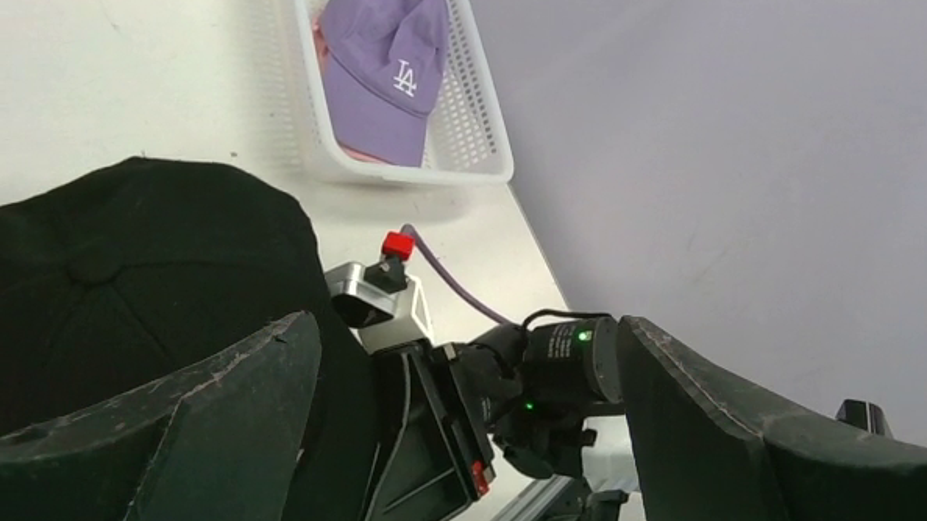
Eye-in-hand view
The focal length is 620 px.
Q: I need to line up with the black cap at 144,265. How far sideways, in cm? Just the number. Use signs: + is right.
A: -12.2
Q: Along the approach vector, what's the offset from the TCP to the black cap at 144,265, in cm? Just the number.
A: 5.8
